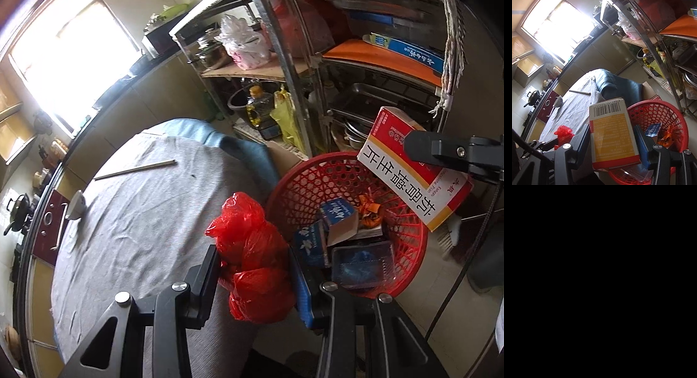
(1) Quick sanity check: the stove at 547,106 more than 2200 mm out from the camera? Answer in JSON.
Solution: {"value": false}
(2) Quick sanity check: the medicine box at 614,132 more than 200 mm out from the camera? Answer in JSON.
Solution: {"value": false}
(3) Quick sanity check: the surface at 650,34 more than 1000 mm out from the camera? Answer in JSON.
Solution: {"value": false}
(4) Quick sanity check: the surface at 587,39 more than 2100 mm out from the camera? Answer in JSON.
Solution: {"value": false}
(5) Quick sanity check: the surface at 642,26 more than 1000 mm out from the camera? Answer in JSON.
Solution: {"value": false}
(6) Quick sanity check: the surface at 539,41 more than 800 mm out from the camera? Answer in JSON.
Solution: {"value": true}
